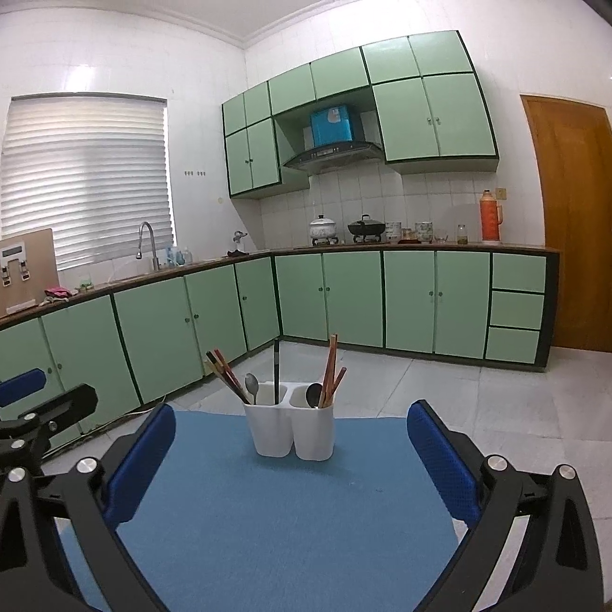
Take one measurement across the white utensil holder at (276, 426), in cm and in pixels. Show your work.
Physical span: about 14.3 cm
Opposite edges: (247, 421), (334, 421)
Span in pixels = 334 - 247 = 87 px
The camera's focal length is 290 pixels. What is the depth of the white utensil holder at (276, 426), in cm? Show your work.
Depth = focal length * physical span / span in pixels = 290 * 14.3 / 87 = 47.7 cm
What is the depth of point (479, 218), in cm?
177.3
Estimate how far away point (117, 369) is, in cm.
139.8
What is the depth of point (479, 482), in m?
0.065
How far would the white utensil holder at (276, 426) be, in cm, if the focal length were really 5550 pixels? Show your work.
Depth = focal length * physical span / span in pixels = 5550 * 14.3 / 87 = 912.2 cm
